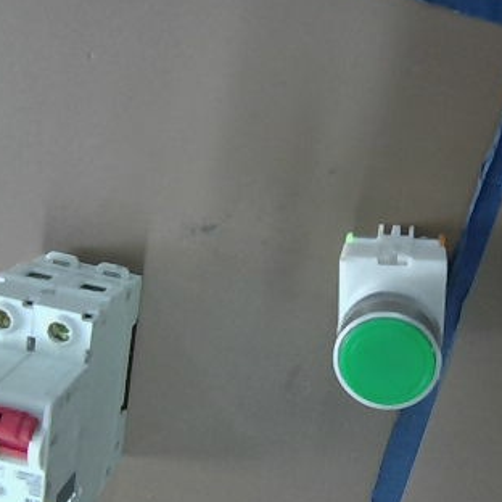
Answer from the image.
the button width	26 mm
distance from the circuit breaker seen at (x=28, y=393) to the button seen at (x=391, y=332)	99 mm
